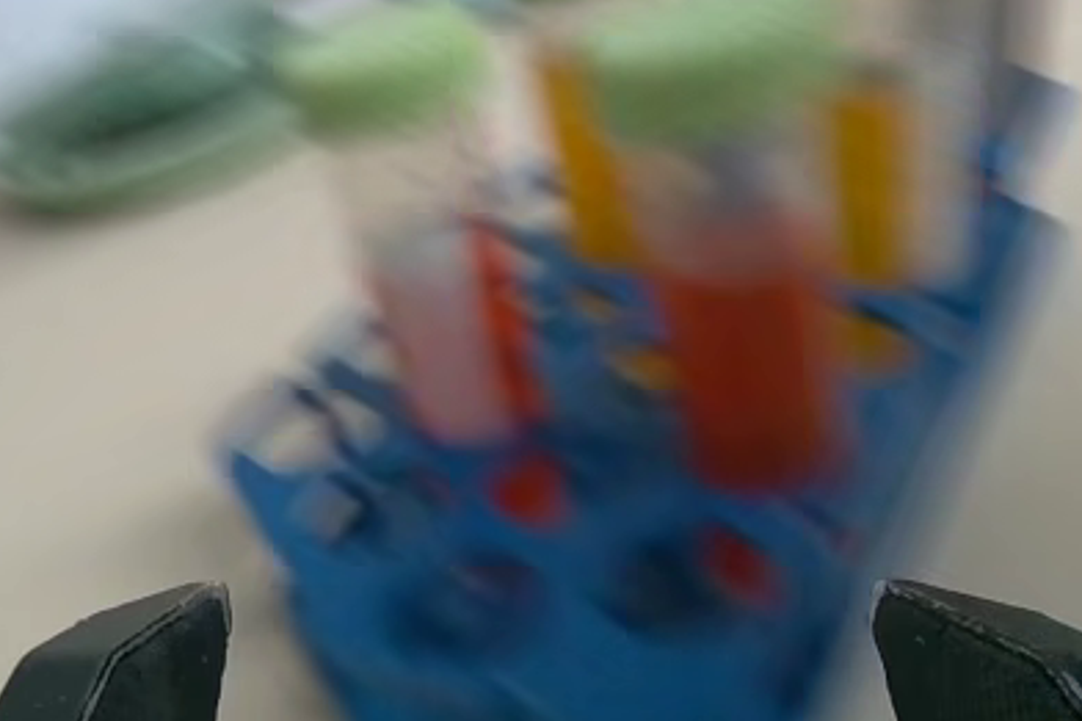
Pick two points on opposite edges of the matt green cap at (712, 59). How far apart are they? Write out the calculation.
Actual size ≈ 3.3 cm
Endpoints: (594, 89), (835, 29)
Size in pixels = √((835 − 594)² + (89 − 29)²) = 248 px
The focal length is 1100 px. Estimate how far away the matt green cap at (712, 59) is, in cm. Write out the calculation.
Depth = focal length × actual size ÷ size in pixels = 1100 × 3.3 ÷ 248 = 14.6 cm
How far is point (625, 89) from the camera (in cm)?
15.0
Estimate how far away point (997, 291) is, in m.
0.258
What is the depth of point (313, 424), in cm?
24.1
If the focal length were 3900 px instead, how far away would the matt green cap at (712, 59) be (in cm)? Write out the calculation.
Depth = focal length × actual size ÷ size in pixels = 3900 × 3.3 ÷ 248 = 51.9 cm
